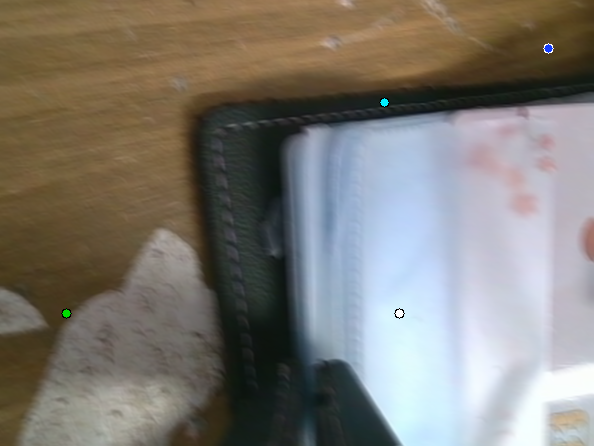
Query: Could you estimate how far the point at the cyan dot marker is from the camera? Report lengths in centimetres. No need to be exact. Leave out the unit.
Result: 11
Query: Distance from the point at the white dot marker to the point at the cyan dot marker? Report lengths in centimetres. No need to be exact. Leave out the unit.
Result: 4
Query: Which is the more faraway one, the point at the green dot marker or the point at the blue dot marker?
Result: point at the blue dot marker
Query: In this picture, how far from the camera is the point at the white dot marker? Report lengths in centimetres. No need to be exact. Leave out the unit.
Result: 10
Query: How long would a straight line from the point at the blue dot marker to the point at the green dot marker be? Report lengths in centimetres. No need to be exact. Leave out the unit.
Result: 13
